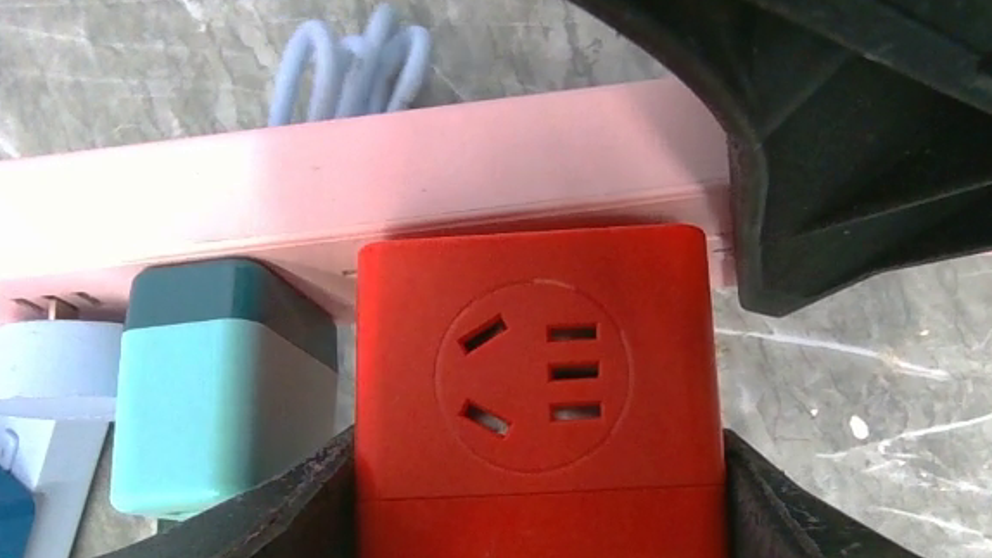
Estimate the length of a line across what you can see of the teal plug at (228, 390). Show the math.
Real size ≈ 4.1 cm
Opposite edges: (117, 383), (336, 397)
Size in pixels = sqrt((336 - 117)^2 + (397 - 383)^2) = 219 px
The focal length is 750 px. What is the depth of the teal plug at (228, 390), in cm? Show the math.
Depth = focal length * real size / size in pixels = 750 * 4.1 / 219 = 14.0 cm
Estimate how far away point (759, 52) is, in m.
0.082
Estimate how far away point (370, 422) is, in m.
0.117
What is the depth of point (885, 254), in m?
0.140
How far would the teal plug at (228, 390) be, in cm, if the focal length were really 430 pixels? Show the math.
Depth = focal length * real size / size in pixels = 430 * 4.1 / 219 = 8.1 cm
